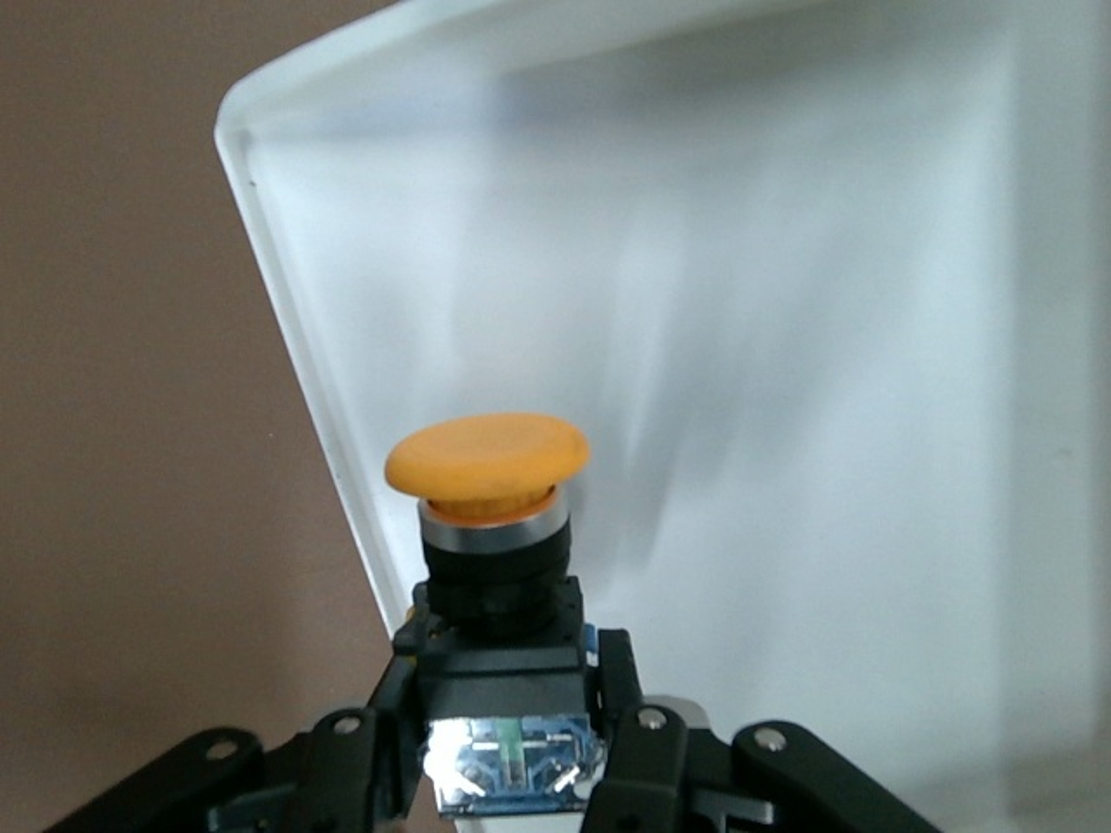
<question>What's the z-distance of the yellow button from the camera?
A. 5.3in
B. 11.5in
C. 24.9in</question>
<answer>A</answer>
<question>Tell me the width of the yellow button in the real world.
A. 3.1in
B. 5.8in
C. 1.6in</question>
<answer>C</answer>
